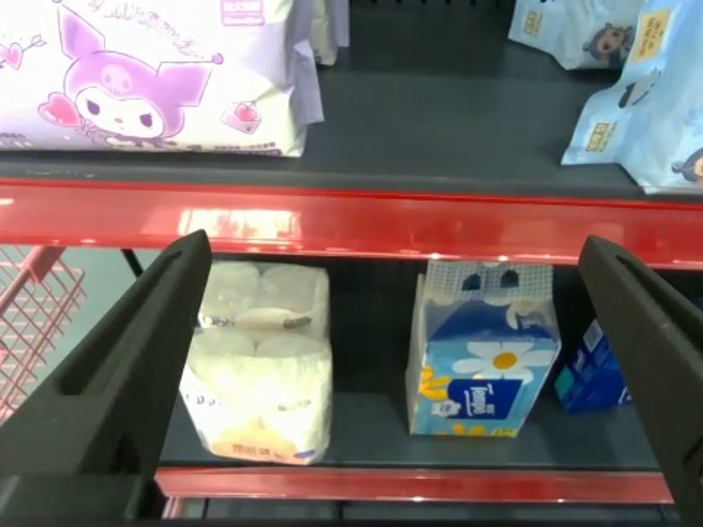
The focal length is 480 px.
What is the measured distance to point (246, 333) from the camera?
54.3 centimetres

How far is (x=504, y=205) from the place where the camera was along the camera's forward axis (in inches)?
11.26

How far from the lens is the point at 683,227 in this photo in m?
0.28

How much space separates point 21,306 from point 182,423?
23.5 centimetres

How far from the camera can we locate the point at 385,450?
606mm

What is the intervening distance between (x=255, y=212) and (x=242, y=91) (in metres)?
0.07

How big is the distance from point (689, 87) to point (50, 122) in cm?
34.3

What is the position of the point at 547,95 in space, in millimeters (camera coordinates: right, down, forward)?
(150, -129, 368)

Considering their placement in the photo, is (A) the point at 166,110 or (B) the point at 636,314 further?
(A) the point at 166,110

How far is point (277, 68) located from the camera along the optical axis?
0.26 meters

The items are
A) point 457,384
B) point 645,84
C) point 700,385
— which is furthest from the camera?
point 457,384

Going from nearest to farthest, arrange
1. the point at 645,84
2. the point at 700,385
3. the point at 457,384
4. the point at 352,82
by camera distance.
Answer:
the point at 700,385 → the point at 645,84 → the point at 352,82 → the point at 457,384

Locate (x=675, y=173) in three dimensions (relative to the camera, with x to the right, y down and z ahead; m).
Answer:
(0.184, -0.051, 0.268)

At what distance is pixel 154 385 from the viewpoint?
0.09m

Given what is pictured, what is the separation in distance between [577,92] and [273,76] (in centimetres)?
24.8

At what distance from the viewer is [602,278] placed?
0.11m

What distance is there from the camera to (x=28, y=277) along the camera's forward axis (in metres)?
0.51

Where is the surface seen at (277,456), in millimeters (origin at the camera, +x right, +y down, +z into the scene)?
(-91, 233, 575)

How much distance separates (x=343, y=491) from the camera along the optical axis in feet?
1.96

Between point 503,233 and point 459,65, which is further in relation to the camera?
point 459,65

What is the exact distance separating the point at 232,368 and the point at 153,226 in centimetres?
25.5

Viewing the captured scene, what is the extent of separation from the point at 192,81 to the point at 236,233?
0.09m

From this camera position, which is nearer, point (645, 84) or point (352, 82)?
point (645, 84)
